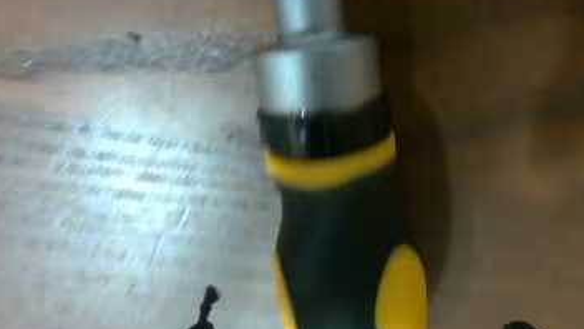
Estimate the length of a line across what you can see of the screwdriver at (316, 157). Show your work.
True span ≈ 2.4 cm
Endpoints: (267, 167), (394, 144)
Span in pixels = √((394 − 267)² + (167 − 144)²) = 129 px
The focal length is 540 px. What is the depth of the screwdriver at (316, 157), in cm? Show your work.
Depth = focal length × true span / span in pixels = 540 × 2.4 / 129 = 10.0 cm
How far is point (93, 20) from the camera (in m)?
0.108
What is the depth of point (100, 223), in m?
0.128
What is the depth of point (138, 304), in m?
0.138
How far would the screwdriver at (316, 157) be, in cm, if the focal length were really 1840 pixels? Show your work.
Depth = focal length × true span / span in pixels = 1840 × 2.4 / 129 = 34.2 cm
